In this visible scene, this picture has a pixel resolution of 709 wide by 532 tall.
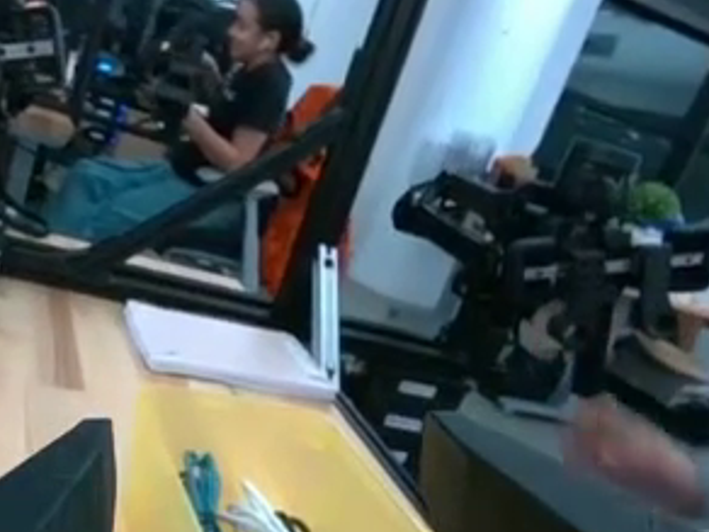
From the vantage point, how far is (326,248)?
82.6cm

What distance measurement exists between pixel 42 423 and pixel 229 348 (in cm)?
25.4

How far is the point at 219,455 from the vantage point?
457 mm

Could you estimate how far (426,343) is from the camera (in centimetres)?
95.0

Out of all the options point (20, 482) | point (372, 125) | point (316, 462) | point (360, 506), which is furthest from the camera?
point (372, 125)

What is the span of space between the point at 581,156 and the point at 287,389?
418 millimetres

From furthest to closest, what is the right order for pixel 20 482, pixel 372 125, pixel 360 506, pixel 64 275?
pixel 372 125 > pixel 64 275 > pixel 360 506 > pixel 20 482

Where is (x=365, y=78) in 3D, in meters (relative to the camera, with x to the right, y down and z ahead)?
(0.006, -0.182, 0.798)

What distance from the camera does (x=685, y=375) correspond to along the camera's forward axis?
3831mm

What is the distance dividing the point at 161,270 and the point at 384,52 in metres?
0.326

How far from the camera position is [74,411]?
505 millimetres

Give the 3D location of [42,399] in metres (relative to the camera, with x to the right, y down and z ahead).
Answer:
(-0.211, 0.090, 0.502)

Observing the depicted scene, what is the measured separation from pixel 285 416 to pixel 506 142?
4147 millimetres

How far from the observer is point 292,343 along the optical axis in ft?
2.624

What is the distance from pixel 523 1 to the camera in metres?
4.348

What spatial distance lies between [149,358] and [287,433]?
7.68 inches

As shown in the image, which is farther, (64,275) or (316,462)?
(64,275)

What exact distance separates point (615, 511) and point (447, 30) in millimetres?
4436

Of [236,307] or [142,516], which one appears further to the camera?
[236,307]

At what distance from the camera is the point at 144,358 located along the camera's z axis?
0.634 meters

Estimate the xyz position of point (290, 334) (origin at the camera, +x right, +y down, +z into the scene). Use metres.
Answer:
(-0.069, 0.071, 0.823)

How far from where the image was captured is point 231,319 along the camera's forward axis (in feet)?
2.617

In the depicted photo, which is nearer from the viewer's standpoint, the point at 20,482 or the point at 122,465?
the point at 20,482
